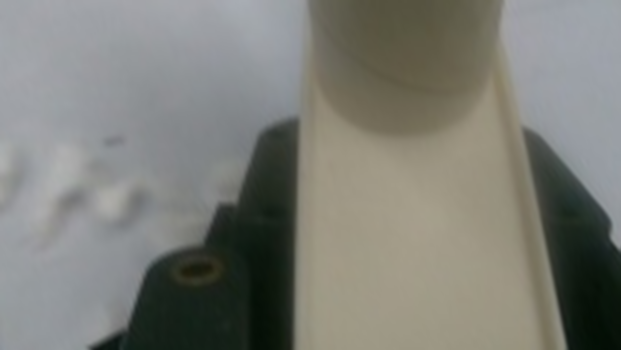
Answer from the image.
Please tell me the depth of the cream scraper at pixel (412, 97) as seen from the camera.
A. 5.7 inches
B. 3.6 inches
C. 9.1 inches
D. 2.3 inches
B. 3.6 inches
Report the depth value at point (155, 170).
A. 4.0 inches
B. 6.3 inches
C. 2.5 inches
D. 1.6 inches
B. 6.3 inches
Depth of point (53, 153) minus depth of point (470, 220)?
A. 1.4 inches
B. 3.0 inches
B. 3.0 inches
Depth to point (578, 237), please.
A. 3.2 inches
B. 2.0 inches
A. 3.2 inches
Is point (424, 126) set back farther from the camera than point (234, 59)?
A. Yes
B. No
B. No
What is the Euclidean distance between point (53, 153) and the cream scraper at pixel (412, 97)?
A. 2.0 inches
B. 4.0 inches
B. 4.0 inches
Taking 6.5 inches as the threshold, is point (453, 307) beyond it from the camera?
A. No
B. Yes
A. No
